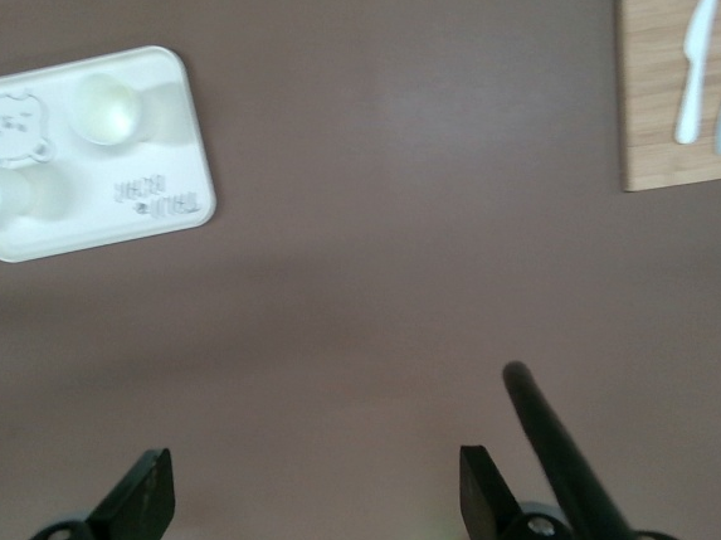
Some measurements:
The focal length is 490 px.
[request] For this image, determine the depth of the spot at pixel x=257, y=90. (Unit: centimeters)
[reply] 60.1
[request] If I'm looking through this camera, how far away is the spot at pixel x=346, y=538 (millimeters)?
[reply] 718
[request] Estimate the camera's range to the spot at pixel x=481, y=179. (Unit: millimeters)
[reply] 625
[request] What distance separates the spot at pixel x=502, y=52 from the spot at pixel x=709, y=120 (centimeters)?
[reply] 26.5
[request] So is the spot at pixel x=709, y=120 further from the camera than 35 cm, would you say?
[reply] yep
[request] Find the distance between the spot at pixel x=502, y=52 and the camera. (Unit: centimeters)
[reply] 59.7
